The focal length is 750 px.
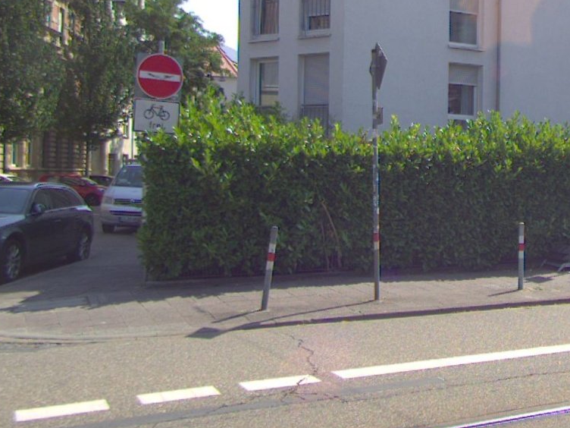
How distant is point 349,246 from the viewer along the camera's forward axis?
1131 centimetres

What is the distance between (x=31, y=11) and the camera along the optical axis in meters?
30.8

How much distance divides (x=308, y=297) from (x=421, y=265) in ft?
10.3

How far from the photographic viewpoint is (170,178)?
414 inches

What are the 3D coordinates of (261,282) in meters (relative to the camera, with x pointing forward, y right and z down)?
(8.76, -0.22, 0.74)

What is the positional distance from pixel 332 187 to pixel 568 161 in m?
4.32

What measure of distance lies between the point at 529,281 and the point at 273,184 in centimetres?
387

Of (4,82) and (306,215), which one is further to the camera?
(4,82)

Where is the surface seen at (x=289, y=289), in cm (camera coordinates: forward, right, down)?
(967, 9, 91)

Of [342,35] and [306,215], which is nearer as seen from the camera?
[306,215]

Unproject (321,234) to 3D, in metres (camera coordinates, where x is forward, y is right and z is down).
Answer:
(11.10, 0.56, 0.30)

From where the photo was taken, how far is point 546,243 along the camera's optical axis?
12.1 meters

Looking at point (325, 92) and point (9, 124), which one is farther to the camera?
point (9, 124)

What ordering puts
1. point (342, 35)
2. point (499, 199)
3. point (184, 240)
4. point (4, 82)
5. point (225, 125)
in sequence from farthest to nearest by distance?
point (4, 82) → point (342, 35) → point (499, 199) → point (225, 125) → point (184, 240)

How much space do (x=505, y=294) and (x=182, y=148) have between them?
466cm

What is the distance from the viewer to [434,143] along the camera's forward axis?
38.4 feet

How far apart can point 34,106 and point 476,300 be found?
83.7 ft

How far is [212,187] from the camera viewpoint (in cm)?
1050

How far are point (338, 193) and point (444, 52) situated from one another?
27.7ft

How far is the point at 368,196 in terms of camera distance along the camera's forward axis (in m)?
9.09

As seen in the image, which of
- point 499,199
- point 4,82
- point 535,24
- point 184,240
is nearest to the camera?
point 184,240

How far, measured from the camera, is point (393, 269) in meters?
11.3

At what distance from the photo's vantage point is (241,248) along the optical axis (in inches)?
420
